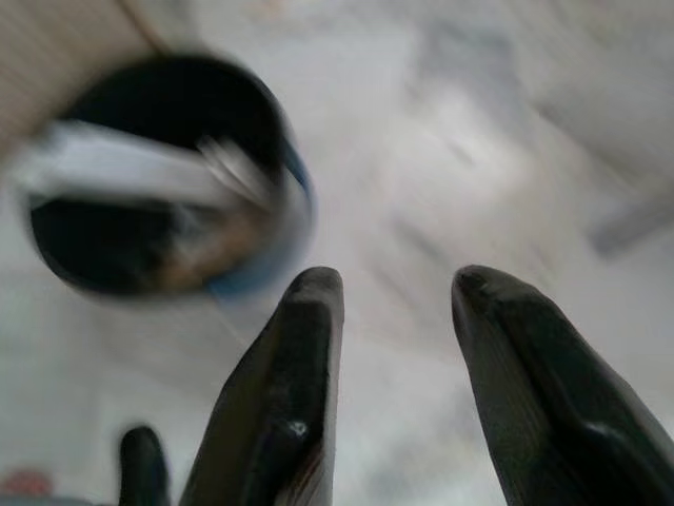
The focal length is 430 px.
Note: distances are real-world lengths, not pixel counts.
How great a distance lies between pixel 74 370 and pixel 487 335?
0.959 meters

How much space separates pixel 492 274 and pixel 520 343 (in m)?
0.023

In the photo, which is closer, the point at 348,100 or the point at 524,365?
the point at 524,365

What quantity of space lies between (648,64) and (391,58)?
1.735 feet

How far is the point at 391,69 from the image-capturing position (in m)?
0.876

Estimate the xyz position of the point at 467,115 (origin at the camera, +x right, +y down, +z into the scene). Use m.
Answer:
(0.270, -0.268, 0.861)

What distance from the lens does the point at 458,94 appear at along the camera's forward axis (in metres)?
0.866

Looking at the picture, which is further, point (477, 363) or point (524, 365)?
point (477, 363)

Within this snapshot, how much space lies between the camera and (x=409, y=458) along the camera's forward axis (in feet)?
2.100

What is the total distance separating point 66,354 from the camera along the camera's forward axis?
0.842 metres

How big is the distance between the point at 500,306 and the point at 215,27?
3.222ft

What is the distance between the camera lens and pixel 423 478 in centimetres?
63.3

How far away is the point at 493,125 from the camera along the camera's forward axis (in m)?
0.861

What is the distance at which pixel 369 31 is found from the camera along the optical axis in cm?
89.1

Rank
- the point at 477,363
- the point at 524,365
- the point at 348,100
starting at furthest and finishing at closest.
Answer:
the point at 348,100
the point at 477,363
the point at 524,365

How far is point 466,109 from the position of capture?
0.863 metres

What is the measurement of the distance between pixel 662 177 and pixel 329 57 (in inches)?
28.64

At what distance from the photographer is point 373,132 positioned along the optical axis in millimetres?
849

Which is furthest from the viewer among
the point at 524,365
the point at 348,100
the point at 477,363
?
the point at 348,100

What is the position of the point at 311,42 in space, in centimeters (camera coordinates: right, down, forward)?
(-4.8, -42.9, 89.0)

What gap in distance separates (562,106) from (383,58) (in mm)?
382

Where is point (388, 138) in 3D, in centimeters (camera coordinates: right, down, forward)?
(10.7, -21.6, 84.6)

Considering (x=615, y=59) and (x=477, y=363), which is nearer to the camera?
(x=477, y=363)
